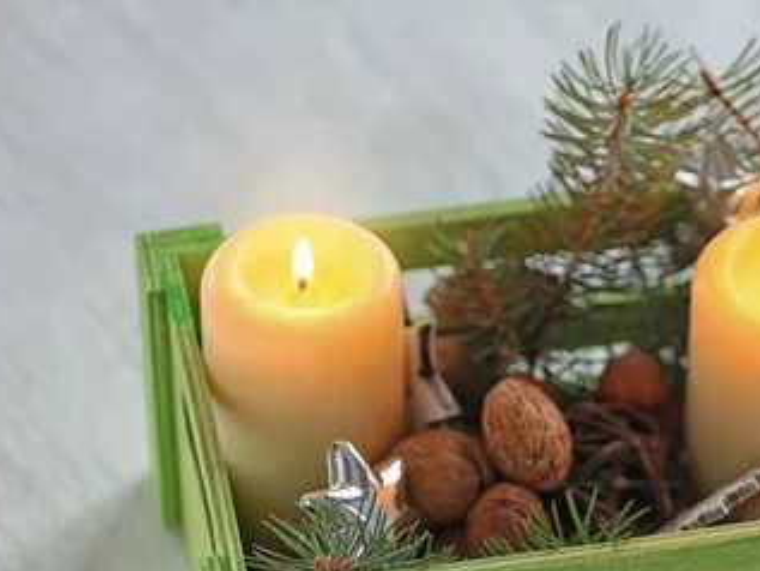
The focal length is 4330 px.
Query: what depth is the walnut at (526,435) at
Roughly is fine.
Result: roughly 1.4 metres
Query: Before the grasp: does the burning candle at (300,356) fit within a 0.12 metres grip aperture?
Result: yep
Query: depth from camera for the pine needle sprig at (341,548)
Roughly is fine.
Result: roughly 1.3 metres
